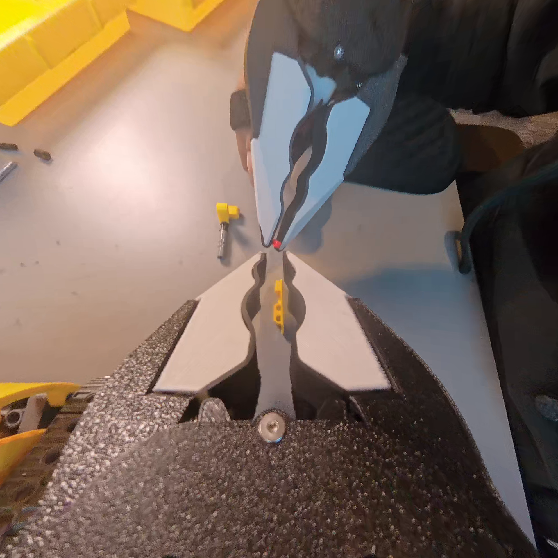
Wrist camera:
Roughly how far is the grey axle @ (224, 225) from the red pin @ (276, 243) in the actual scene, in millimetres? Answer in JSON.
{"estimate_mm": 58}

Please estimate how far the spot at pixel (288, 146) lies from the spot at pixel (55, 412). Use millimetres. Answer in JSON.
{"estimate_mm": 184}

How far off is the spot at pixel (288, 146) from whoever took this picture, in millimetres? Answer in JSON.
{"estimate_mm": 137}

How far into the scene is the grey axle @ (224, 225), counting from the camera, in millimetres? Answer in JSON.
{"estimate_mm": 196}

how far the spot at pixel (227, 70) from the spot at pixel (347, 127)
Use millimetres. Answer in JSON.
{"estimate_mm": 224}

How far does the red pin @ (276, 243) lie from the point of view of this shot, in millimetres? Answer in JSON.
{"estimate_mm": 163}

